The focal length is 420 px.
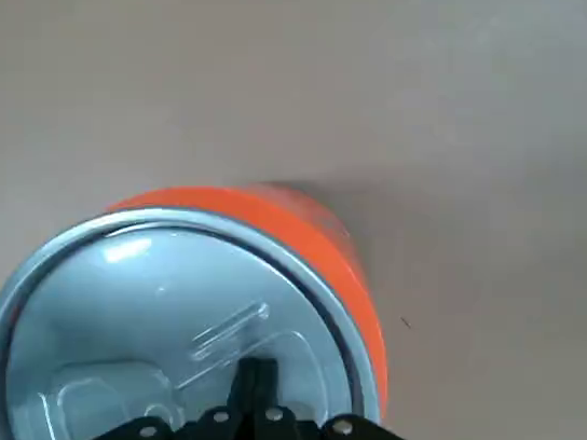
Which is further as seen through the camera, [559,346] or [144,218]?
[559,346]

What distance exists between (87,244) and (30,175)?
0.281m

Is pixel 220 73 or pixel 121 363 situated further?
pixel 220 73

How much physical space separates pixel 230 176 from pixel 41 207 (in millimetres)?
181

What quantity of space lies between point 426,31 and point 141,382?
32.4 cm

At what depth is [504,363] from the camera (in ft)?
1.154

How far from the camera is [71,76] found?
36.7cm

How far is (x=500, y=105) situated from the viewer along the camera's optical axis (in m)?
0.337

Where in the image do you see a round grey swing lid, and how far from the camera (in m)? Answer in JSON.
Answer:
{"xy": [171, 335], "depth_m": 0.155}

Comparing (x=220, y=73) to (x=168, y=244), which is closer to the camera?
(x=168, y=244)

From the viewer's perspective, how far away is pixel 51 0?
363mm

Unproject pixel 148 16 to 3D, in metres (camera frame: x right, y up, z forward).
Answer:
(-0.124, 0.174, 0.356)

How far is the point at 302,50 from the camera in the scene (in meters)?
0.347

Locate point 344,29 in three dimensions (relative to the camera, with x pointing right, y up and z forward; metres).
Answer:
(0.041, 0.155, 0.343)

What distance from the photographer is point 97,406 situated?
0.521ft

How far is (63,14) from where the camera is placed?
0.363 metres

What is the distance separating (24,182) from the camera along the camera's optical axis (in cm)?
37.9

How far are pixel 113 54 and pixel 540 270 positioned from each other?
0.404 m
